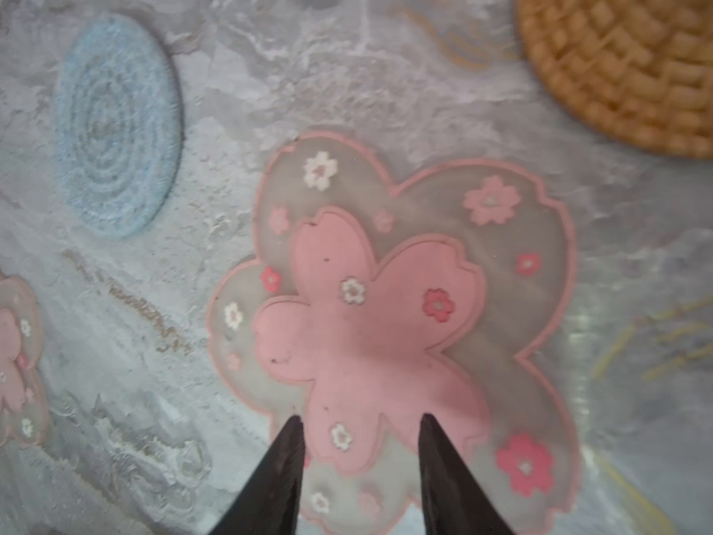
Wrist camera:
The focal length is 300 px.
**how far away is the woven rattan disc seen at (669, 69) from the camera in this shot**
I'd say 7.4 centimeters.

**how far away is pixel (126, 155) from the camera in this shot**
I'd say 15.5 centimeters.

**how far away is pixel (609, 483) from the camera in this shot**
I'd say 9.0 centimeters.

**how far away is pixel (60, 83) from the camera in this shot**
I'd say 17.2 centimeters.

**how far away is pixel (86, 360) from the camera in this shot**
I'd say 19.8 centimeters.

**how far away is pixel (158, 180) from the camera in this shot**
I'd say 14.7 centimeters.

